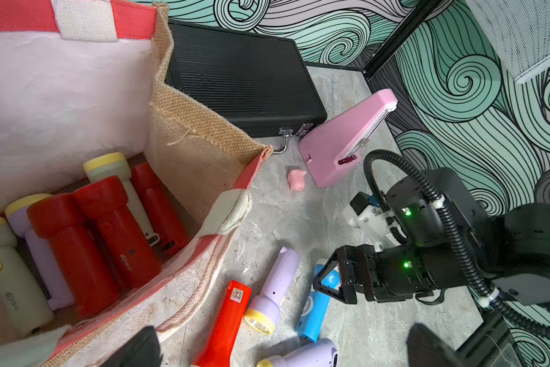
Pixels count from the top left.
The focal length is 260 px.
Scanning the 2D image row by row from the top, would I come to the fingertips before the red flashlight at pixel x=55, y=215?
no
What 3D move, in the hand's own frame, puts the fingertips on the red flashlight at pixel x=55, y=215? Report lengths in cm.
left by 23.1cm, down by 5.3cm, forward by 15.8cm
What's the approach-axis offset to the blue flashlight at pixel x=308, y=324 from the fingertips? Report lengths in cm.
19.8cm
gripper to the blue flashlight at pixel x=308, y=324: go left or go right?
right
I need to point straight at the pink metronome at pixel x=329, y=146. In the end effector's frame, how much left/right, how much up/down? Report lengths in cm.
right by 9.1cm, down by 6.9cm
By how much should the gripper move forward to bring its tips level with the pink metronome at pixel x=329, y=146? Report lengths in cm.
41.4cm
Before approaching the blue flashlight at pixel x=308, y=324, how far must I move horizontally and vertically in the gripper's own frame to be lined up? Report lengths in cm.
right by 4.0cm, down by 26.3cm
